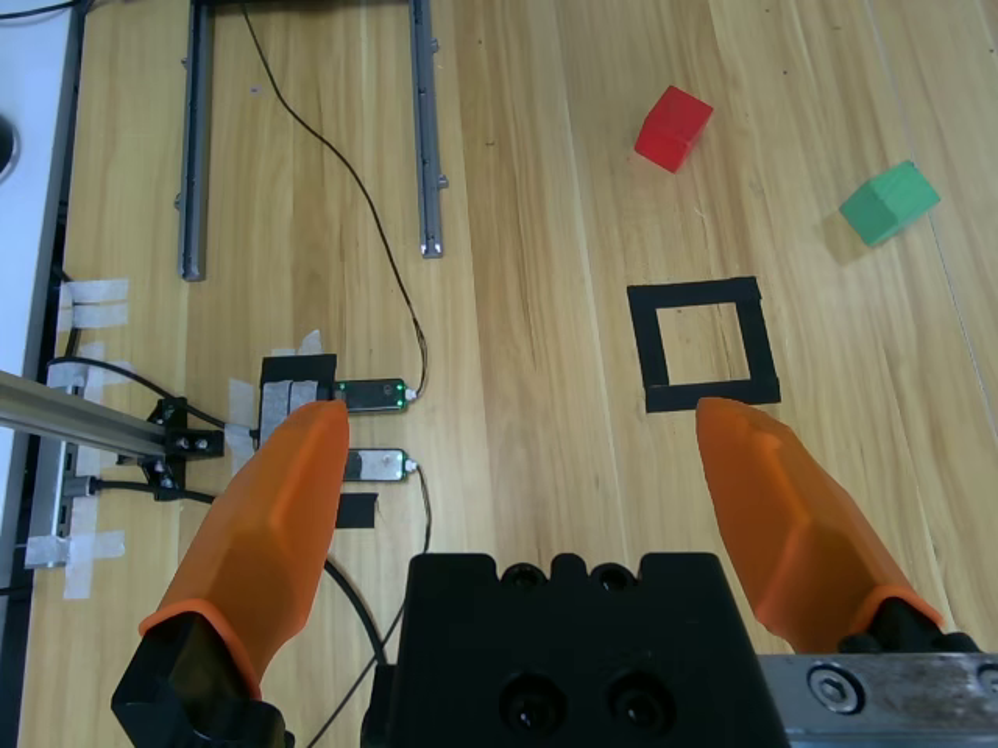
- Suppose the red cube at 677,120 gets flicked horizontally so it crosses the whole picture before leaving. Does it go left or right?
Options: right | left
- left
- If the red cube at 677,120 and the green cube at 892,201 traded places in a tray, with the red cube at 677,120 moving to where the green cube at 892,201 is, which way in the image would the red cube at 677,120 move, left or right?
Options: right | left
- right
